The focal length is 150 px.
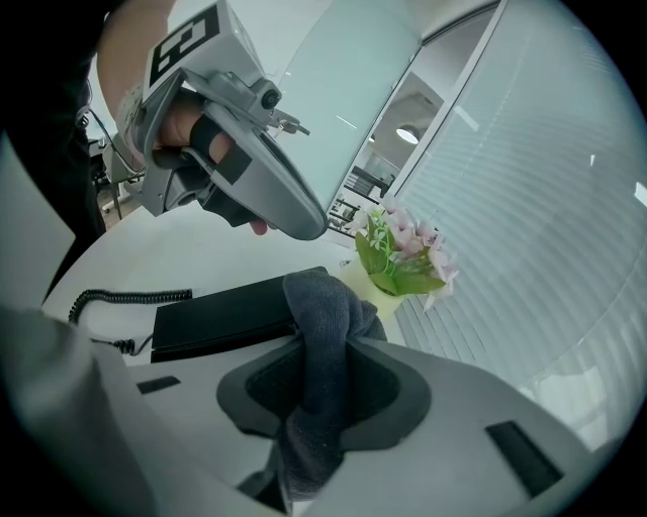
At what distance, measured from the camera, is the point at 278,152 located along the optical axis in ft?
0.369

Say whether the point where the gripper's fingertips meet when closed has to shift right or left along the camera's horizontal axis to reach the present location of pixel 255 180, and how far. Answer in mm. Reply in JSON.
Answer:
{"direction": "left", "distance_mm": 32}

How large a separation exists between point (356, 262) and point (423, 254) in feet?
0.373

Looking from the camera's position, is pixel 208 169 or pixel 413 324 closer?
pixel 208 169

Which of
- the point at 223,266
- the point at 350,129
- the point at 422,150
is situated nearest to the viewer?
the point at 223,266

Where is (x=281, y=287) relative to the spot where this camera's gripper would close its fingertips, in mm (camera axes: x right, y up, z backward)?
(-34, 25, -35)

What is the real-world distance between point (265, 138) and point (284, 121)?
616 millimetres

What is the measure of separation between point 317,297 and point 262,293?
0.061m

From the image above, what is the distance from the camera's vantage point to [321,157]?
45.25 inches

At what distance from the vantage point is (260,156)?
6.9 centimetres

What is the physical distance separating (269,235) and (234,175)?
0.264 m

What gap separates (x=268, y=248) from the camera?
29.4cm

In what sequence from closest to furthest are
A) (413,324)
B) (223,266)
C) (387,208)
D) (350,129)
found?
(223,266)
(387,208)
(413,324)
(350,129)

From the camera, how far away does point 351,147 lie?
3.657ft

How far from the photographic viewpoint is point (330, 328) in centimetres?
9.8

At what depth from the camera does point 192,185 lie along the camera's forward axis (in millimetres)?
92

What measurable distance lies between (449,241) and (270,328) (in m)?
0.357

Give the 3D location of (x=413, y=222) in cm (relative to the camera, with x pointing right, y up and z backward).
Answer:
(14.8, 5.8, -22.9)

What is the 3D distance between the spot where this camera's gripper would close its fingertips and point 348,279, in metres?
0.173

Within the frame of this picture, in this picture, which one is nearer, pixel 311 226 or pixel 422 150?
pixel 311 226

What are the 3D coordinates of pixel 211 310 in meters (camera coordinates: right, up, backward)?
(-0.103, -0.048, -0.117)

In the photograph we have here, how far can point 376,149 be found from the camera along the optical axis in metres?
3.080

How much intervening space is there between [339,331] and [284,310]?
0.053 m

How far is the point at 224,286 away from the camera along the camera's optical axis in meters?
0.194

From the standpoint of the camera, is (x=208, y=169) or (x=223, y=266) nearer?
(x=208, y=169)

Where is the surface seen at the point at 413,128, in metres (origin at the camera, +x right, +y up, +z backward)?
(1.894, 2.741, -2.383)

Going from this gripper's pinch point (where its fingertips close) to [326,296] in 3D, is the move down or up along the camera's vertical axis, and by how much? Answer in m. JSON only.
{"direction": "up", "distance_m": 0.026}
